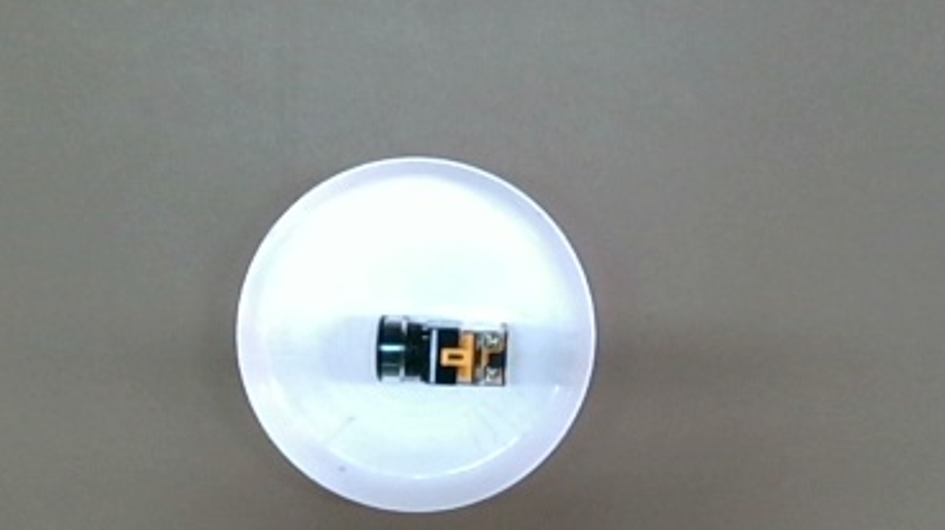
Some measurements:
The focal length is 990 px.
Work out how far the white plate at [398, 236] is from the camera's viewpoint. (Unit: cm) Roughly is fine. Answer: Roughly 51 cm from the viewpoint.
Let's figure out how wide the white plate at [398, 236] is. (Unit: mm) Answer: Maybe 184 mm.
